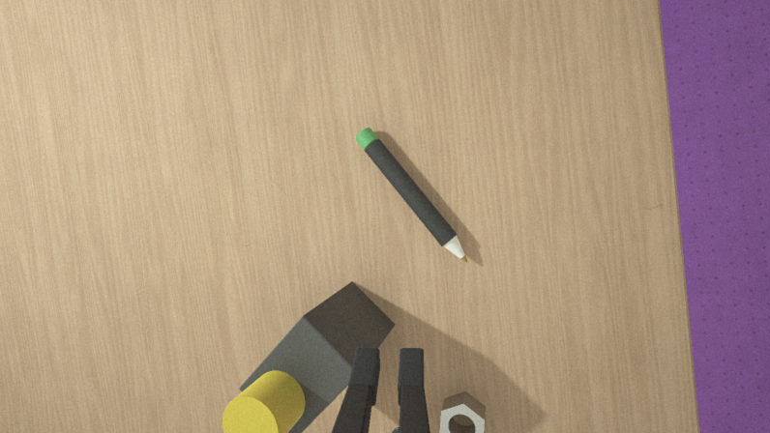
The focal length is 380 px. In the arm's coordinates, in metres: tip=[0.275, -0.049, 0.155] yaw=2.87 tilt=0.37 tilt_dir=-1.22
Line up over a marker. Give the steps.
Marker: pixel (410, 191)
Where the gripper would land: (455, 253)
Gap right in the image ≈ -0.032 m
Gap up in the image ≈ 0.047 m
Image right, in the arm's axes = (cos(yaw), sin(yaw)) = (cos(2.87), sin(2.87)) = (-0.963, 0.268)
Image up, in the arm's axes = (-sin(yaw), cos(yaw)) = (-0.268, -0.963)
Move = gap right × image right + gap up × image up = -0.032 × (-0.963, 0.268) + 0.047 × (-0.268, -0.963) = (0.018, -0.054) m
Goal = tip + move = (0.275, -0.049) + (0.018, -0.054) = (0.293, -0.103) m
Distance to move = √(0.018² + (-0.054)²) = 0.057 m
Already lined up (within 0.02 m)? 0.057 ≥ 0.02, so no
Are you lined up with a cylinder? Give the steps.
Cylinder: pixel (266, 406)
Where the gripper would land: (455, 253)
Gap right in the image ≈ -0.092 m
Gap up in the image ≈ -0.068 m
Image right, in the arm's axes = (cos(yaw), sin(yaw)) = (cos(2.87), sin(2.87)) = (-0.963, 0.268)
Image up, in the arm's axes = (-sin(yaw), cos(yaw)) = (-0.268, -0.963)
Move = gap right × image right + gap up × image up = -0.092 × (-0.963, 0.268) + (-0.068) × (-0.268, -0.963) = (0.107, 0.041) m
Goal = tip + move = (0.275, -0.049) + (0.107, 0.041) = (0.382, -0.008) m
Distance to move = √(0.107² + 0.041²) = 0.115 m
Lined up (within 0.02 m)? 0.115 ≥ 0.02, so no
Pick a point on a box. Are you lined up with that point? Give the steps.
Box: pixel (326, 348)
Where the gripper would land: (455, 253)
Gap right in the image ≈ -0.069 m
Gap up in the image ≈ -0.045 m
Image right, in the arm's axes = (cos(yaw), sin(yaw)) = (cos(2.87), sin(2.87)) = (-0.963, 0.268)
Image up, in the arm's axes = (-sin(yaw), cos(yaw)) = (-0.268, -0.963)
Move = gap right × image right + gap up × image up = -0.069 × (-0.963, 0.268) + (-0.045) × (-0.268, -0.963) = (0.079, 0.025) m
Goal = tip + move = (0.275, -0.049) + (0.079, 0.025) = (0.354, -0.024) m
Distance to move = √(0.079² + 0.025²) = 0.083 m
Lined up (within 0.02 m)? 0.083 ≥ 0.02, so no
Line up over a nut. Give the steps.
Nut: pixel (462, 407)
Where the gripper would land: (455, 253)
Gap right in the image ≈ 0.007 m
Gap up in the image ≈ -0.111 m
Image right, in the arm's axes = (cos(yaw), sin(yaw)) = (cos(2.87), sin(2.87)) = (-0.963, 0.268)
Image up, in the arm's axes = (-sin(yaw), cos(yaw)) = (-0.268, -0.963)
Move = gap right × image right + gap up × image up = 0.007 × (-0.963, 0.268) + (-0.111) × (-0.268, -0.963) = (0.023, 0.109) m
Goal = tip + move = (0.275, -0.049) + (0.023, 0.109) = (0.298, 0.060) m
Distance to move = √(0.023² + 0.109²) = 0.111 m
Already lined up (within 0.02 m)? 0.111 ≥ 0.02, so no
